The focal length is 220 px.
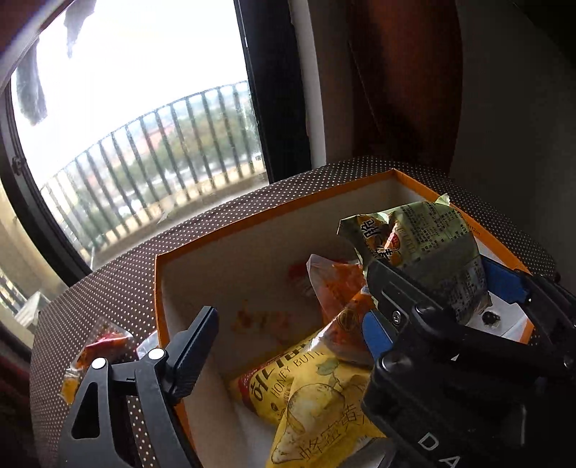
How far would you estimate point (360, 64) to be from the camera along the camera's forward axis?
12.99 inches

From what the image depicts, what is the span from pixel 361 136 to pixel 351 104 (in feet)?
0.32

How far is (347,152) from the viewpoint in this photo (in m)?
0.53

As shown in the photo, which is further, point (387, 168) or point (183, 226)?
point (387, 168)

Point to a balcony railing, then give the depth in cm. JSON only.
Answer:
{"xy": [144, 144], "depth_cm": 41.5}

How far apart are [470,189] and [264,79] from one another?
54.9cm

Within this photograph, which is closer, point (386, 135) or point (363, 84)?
point (363, 84)

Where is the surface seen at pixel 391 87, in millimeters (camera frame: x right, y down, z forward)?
(208, -336, 332)

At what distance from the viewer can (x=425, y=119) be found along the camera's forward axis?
1.170 feet

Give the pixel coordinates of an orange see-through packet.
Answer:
(335, 284)

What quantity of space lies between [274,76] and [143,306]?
0.55m

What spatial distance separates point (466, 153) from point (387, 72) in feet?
1.49

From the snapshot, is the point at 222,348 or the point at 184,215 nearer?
the point at 222,348

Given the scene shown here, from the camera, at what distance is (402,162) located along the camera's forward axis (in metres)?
0.45

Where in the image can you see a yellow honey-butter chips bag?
[317, 396]

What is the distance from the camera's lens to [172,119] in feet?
1.37

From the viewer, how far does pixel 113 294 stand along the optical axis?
0.27 meters

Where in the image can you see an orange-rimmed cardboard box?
(253, 219)

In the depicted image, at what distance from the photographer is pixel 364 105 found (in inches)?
17.60

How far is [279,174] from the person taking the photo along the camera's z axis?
2.015 ft

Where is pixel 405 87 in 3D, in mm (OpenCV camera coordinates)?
(234, -333, 317)
